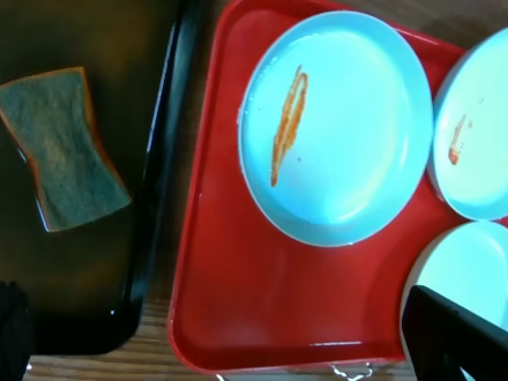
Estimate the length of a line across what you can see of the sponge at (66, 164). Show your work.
Real size ≈ 8.9 cm
Edges: (34, 75), (87, 222)
Apparent size = √((87 − 34)² + (222 − 75)²) = 156 px
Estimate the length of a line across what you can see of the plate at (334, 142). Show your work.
Real size ≈ 18.5 cm
Edges: (334, 12), (334, 245)
Apparent size = 245 − 12 = 233 px
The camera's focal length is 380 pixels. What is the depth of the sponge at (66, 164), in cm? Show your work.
Distance from the camera = focal length × real size ÷ apparent size = 380 × 8.9 ÷ 156 = 21.7 cm
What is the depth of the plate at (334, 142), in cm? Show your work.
Distance from the camera = focal length × real size ÷ apparent size = 380 × 18.5 ÷ 233 = 30.2 cm
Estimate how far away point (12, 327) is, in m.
0.087
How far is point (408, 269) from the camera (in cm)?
36.5
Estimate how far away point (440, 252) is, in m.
0.363
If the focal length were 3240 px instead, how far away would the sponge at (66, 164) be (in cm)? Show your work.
Distance from the camera = focal length × real size ÷ apparent size = 3240 × 8.9 ÷ 156 = 184.8 cm
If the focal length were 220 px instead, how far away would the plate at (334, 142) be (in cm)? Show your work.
Distance from the camera = focal length × real size ÷ apparent size = 220 × 18.5 ÷ 233 = 17.5 cm
